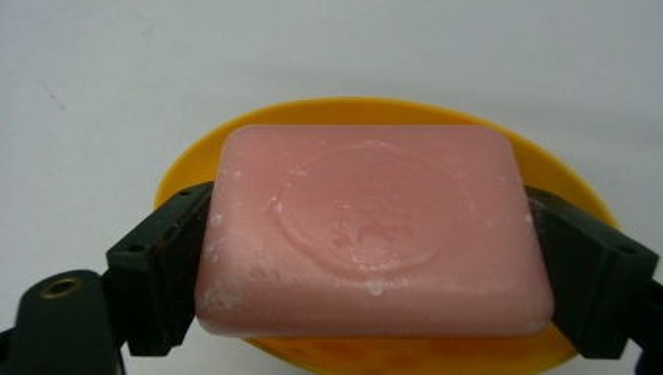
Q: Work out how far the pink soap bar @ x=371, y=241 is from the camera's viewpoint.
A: Looks like 7 centimeters.
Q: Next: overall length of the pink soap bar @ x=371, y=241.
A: Looks like 7 centimeters.
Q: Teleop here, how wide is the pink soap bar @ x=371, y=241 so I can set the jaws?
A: I'd say 5 centimeters.
